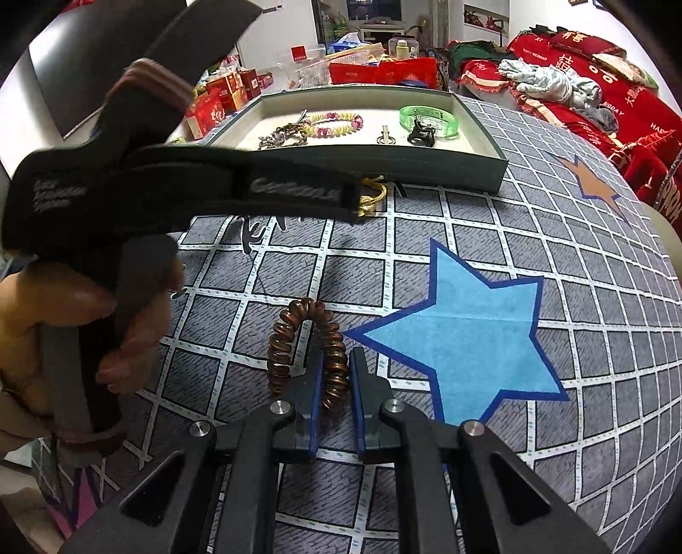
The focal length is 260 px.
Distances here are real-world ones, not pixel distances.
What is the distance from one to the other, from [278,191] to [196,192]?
2.8 cm

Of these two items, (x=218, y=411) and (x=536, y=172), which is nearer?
(x=218, y=411)

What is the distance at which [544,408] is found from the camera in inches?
3.91

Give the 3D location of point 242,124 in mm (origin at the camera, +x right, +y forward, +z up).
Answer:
(-123, 286, 225)

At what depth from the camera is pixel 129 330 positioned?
83 millimetres

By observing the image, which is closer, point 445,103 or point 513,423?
point 513,423

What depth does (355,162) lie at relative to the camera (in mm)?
193

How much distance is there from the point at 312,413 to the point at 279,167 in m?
0.077

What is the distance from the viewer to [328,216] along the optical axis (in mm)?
101

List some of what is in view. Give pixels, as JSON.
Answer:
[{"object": "counter", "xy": [554, 448]}, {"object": "brown spiral hair tie", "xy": [304, 345]}]

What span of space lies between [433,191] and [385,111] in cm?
19.3

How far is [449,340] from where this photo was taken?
130mm

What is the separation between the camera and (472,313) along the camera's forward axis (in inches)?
5.36

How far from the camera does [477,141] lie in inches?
8.55

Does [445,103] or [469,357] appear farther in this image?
[445,103]

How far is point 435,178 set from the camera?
7.57 inches

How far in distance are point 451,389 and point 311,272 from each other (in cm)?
10.6

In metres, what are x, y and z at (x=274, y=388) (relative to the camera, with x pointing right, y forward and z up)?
(-0.029, 0.121, -0.048)
